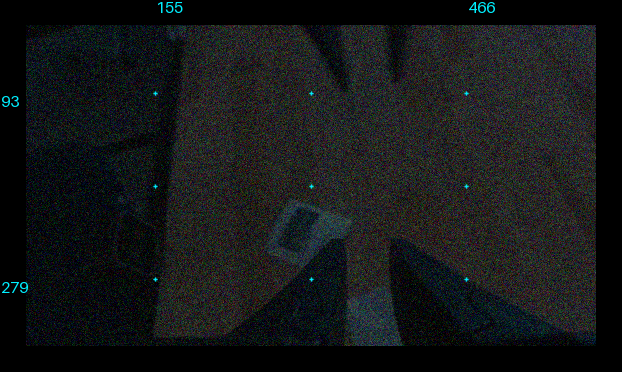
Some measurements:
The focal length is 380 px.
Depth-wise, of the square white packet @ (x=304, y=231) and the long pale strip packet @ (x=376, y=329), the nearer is the long pale strip packet.
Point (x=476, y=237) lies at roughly 26 cm from the camera.
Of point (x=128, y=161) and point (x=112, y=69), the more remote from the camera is point (x=112, y=69).
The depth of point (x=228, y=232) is 32 cm.
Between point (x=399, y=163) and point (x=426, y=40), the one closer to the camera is point (x=399, y=163).
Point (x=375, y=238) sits 28 cm from the camera.
